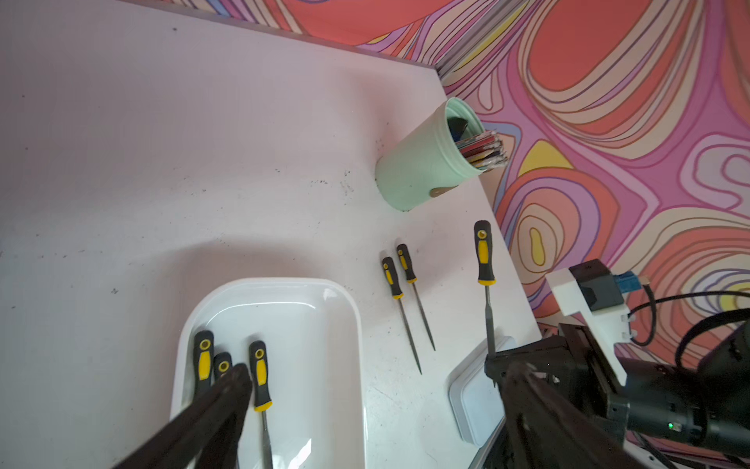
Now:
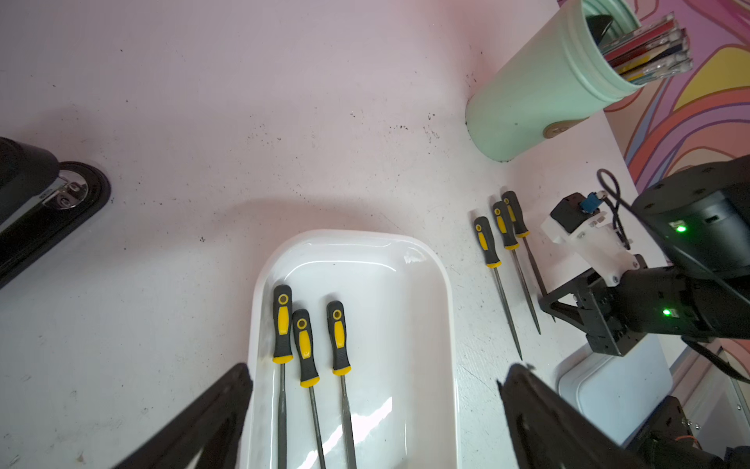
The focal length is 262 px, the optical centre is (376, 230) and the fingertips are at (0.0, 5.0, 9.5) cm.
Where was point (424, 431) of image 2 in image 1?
[339, 450]
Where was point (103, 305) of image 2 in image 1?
out of view
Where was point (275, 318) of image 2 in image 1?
[196, 363]
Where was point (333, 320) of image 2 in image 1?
[256, 359]
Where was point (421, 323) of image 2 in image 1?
[337, 353]
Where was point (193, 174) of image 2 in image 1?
[106, 225]
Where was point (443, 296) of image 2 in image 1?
[355, 327]
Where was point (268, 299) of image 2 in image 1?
[189, 347]
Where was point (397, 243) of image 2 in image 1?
[316, 285]
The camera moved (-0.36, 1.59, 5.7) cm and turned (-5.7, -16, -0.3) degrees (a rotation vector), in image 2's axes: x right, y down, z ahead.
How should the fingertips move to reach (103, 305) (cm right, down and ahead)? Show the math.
Match in image 1: out of view, so can't triangulate
Depth ~ 20.2 cm
Right of the camera ~ -21.1 cm
Down from the camera ~ 5.4 cm
Offset = (right, down, depth) - fingertips = (-21.1, 5.4, 20.2) - (0.0, 5.0, 9.5) = (-21.1, 0.4, 10.7) cm
Between the fingers? no
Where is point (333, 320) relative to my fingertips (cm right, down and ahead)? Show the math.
Match in image 1: (256, 359)
Lens distortion: small
Corrected for the turn = (256, 359) rotated by (5.7, 16, 0.3) degrees = (339, 319)
Shift in x = 339 - 333 = 6 px, too small to triangulate
Depth ~ 24.4 cm
Right of the camera ~ -4.0 cm
Down from the camera ~ 7.8 cm
Offset = (right, down, depth) - fingertips = (-4.0, 7.8, 24.4) - (0.0, 5.0, 9.5) = (-4.0, 2.8, 14.9) cm
Between the fingers? no
